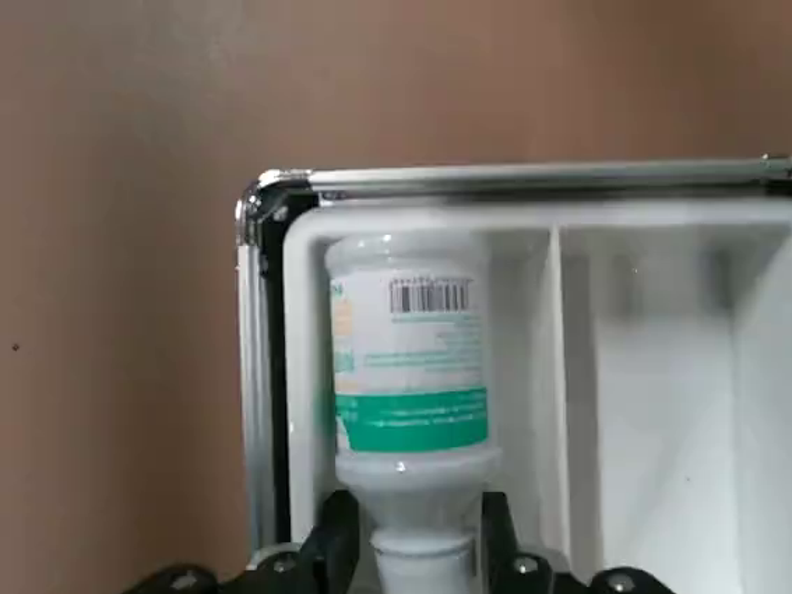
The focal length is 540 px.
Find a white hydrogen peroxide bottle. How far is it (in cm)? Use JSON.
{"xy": [416, 460], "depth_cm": 13.3}
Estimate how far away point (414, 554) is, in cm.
13.8
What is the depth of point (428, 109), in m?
0.256
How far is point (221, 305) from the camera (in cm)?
25.5
